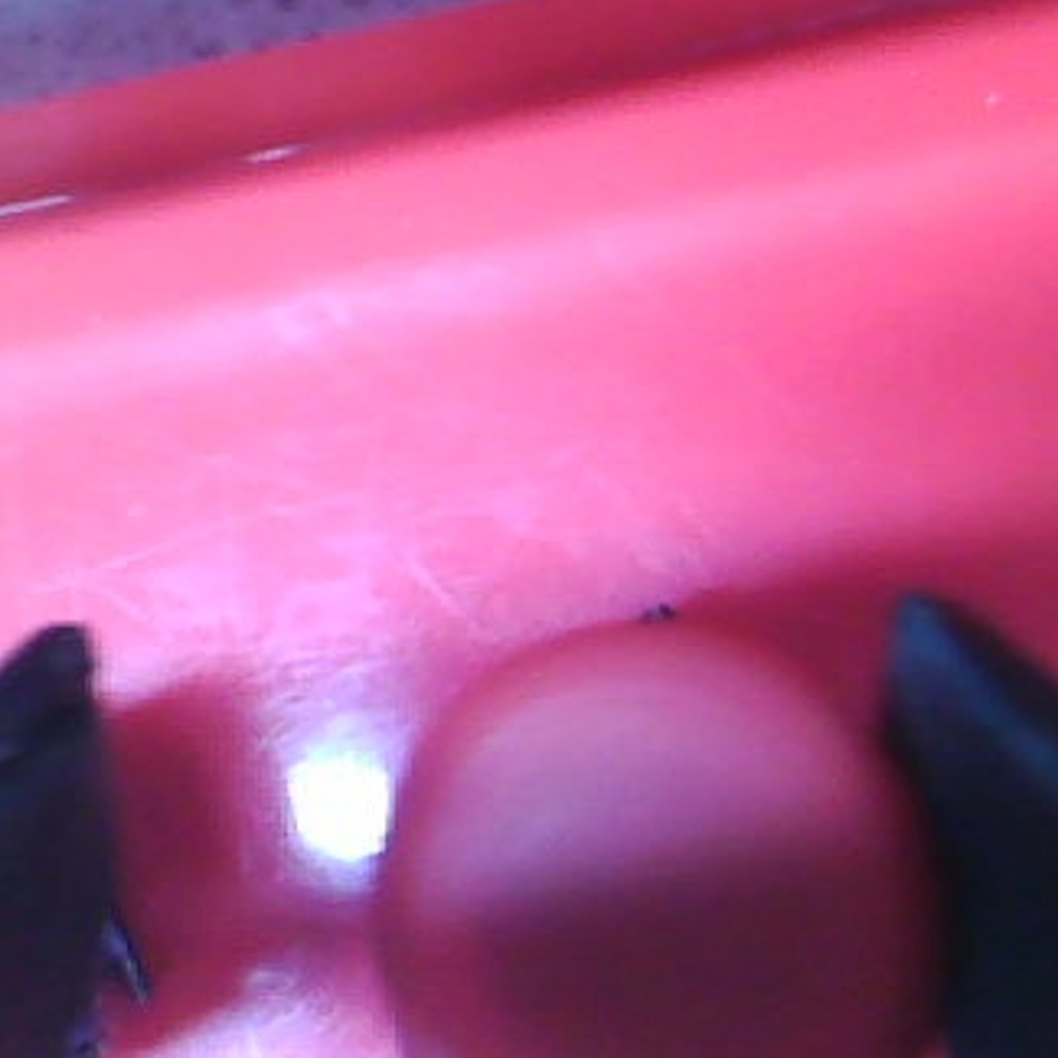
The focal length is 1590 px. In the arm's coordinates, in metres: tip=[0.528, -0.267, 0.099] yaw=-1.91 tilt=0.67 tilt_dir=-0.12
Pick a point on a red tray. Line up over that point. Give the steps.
Red tray: at (592, 334)
Spot straight below the gripper: (513, 733)
Gap right in the picture ≈ 0.000 m
Gap up in the picture ≈ 0.048 m
Picture right, in the arm's axes = (cos(yaw), sin(yaw)) = (cos(-1.91), sin(-1.91)) = (-0.333, -0.943)
Picture up, in the arm's axes = (-sin(yaw), cos(yaw)) = (0.943, -0.333)
Move = gap right × picture right + gap up × picture up = 0.000 × (-0.333, -0.943) + 0.048 × (0.943, -0.333) = (0.045, -0.016) m
Goal = tip + move = (0.528, -0.267) + (0.045, -0.016) = (0.573, -0.283) m
Length of the move = √(0.045² + (-0.016)²) = 0.048 m
Already lined up (within 0.02 m)? 0.048 ≥ 0.02, so no
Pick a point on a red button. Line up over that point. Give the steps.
Red button: at (657, 876)
Spot straight below the gripper: (513, 733)
Gap right in the picture ≈ 0.011 m
Gap up in the picture ≈ -0.009 m
Picture right, in the arm's axes = (cos(yaw), sin(yaw)) = (cos(-1.91), sin(-1.91)) = (-0.333, -0.943)
Picture up, in the arm's axes = (-sin(yaw), cos(yaw)) = (0.943, -0.333)
Move = gap right × picture right + gap up × picture up = 0.011 × (-0.333, -0.943) + (-0.009) × (0.943, -0.333) = (-0.012, -0.007) m
Goal = tip + move = (0.528, -0.267) + (-0.012, -0.007) = (0.516, -0.274) m
Length of the move = √((-0.012)² + (-0.007)²) = 0.014 m
Already lined up (within 0.02 m)? 0.014 < 0.02, so yes
